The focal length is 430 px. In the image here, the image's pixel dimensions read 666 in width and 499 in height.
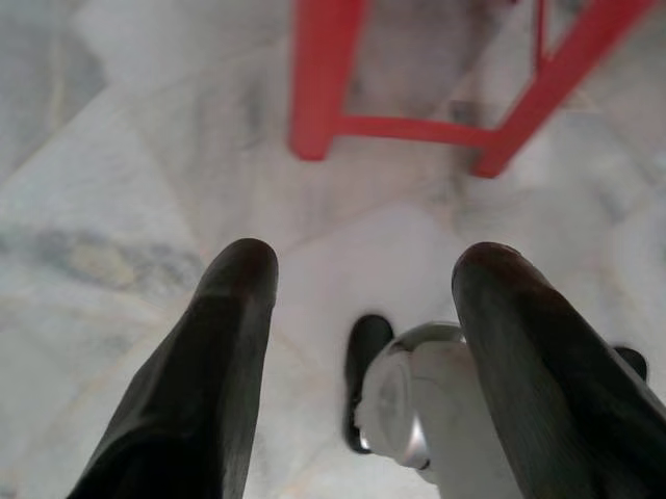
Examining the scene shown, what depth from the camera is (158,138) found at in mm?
651

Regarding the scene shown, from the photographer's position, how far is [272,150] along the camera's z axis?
0.65 m

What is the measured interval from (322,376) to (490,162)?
1.292 ft

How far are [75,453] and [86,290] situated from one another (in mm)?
237

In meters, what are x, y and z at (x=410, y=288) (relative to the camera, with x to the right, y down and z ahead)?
(0.115, 0.059, 0.634)

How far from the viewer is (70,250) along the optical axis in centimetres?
63.6

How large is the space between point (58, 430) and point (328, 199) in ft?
1.71

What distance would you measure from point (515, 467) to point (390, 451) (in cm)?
25.6

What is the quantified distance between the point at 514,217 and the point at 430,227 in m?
0.13

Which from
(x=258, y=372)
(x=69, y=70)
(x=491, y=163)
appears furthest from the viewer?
(x=69, y=70)

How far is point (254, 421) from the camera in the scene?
0.09m

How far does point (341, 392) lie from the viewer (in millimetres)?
620

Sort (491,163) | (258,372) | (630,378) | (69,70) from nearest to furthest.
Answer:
(630,378)
(258,372)
(491,163)
(69,70)

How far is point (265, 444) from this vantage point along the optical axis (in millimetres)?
614

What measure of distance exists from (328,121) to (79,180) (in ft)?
1.34

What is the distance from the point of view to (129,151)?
0.65m

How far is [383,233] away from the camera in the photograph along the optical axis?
64.0 cm

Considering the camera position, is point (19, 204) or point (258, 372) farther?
point (19, 204)

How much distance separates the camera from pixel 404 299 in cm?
63.2

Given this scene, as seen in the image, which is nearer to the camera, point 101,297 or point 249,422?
point 249,422

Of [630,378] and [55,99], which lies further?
[55,99]

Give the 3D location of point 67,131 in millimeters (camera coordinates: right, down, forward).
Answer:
(-414, -184, 653)

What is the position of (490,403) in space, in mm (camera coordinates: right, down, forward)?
(32, 31, 85)
